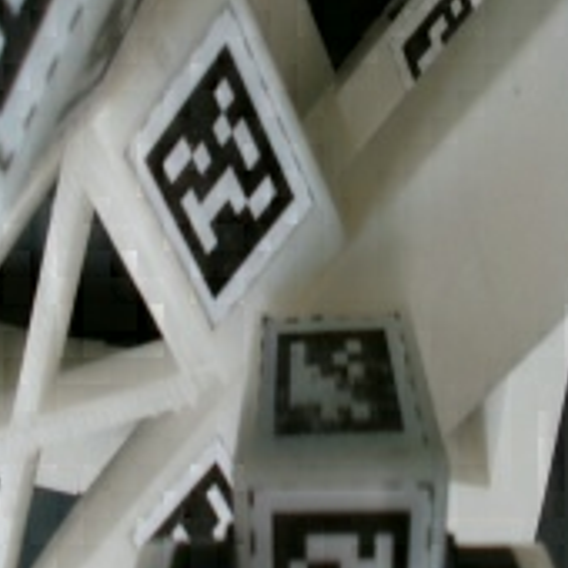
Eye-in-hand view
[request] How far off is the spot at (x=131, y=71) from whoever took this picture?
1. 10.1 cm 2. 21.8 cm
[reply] 1. 10.1 cm
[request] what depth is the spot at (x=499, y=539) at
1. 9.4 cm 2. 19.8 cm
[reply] 2. 19.8 cm
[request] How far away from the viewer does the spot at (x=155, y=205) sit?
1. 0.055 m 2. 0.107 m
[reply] 2. 0.107 m
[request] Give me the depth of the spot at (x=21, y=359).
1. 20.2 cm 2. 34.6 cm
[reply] 1. 20.2 cm
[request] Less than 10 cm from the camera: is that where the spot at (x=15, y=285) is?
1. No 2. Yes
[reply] 1. No
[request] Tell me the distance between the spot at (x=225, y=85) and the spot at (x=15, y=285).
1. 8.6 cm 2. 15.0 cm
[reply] 2. 15.0 cm
